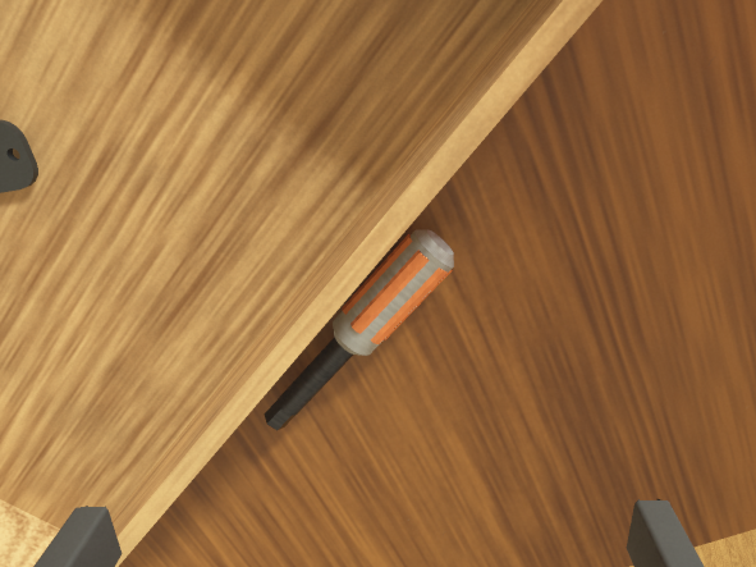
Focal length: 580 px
claw alignment to the screwdriver - Left 0.6 cm / up 0.2 cm.
claw alignment to the point at (24,114) - Left 11.6 cm / up 6.6 cm.
claw alignment to the point at (655,150) - Right 8.9 cm / up 5.4 cm.
depth of the screwdriver - 19.9 cm.
